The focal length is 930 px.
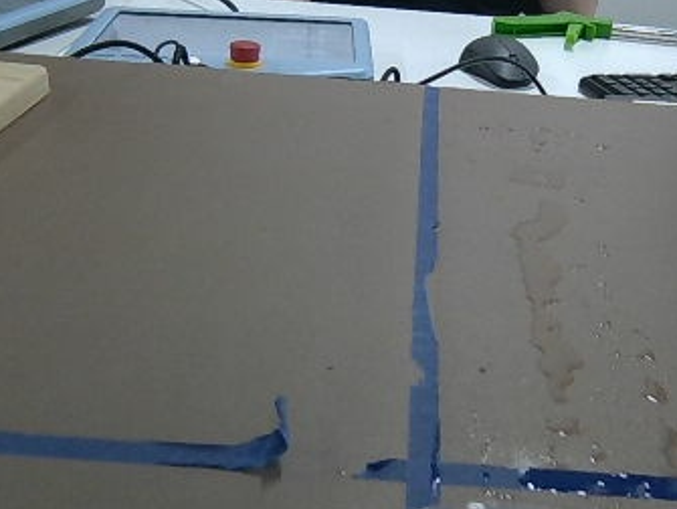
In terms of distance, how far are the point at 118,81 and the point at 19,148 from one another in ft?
0.398

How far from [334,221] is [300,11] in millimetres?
870

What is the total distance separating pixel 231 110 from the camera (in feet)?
1.887

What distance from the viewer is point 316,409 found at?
0.314 metres

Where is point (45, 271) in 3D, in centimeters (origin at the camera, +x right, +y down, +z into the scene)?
(-11.8, 0.7, 39.0)

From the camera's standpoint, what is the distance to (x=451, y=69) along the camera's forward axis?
101.9 centimetres

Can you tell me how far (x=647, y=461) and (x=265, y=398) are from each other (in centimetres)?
12.8

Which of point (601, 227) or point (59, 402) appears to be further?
point (601, 227)

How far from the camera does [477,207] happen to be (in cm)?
46.7

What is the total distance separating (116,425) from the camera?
0.303 metres

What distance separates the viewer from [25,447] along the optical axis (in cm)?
29.3

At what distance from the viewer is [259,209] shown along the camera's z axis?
0.453 meters

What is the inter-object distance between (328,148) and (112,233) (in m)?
0.150

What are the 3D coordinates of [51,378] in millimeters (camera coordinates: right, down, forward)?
(-97, 42, 325)

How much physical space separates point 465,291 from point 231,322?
0.099 metres

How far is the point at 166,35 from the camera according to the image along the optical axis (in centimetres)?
99.5

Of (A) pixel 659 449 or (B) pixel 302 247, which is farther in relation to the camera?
(B) pixel 302 247

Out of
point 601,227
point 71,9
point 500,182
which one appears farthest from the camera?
point 71,9

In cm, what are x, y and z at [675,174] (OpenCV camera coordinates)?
(19.1, -4.5, 51.6)

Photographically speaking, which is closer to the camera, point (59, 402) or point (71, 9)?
point (59, 402)

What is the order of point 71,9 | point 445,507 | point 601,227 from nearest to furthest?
1. point 445,507
2. point 601,227
3. point 71,9

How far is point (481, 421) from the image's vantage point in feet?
1.020

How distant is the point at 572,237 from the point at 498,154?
10.7 centimetres
